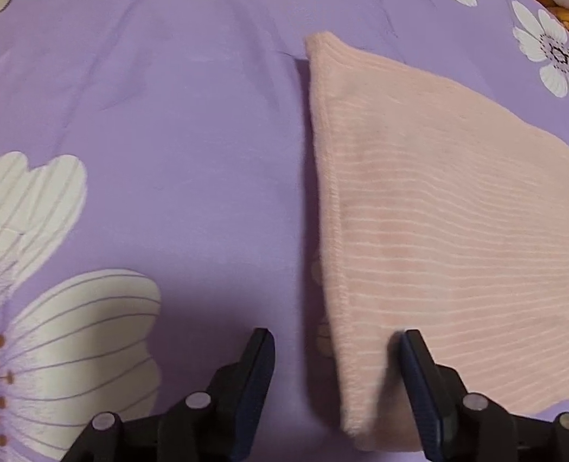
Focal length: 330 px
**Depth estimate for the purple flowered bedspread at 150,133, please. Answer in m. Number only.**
0.163

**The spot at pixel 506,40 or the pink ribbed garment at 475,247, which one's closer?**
pink ribbed garment at 475,247

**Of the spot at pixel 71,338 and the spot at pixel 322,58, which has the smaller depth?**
spot at pixel 71,338

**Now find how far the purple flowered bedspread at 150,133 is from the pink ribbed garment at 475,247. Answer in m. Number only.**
0.180

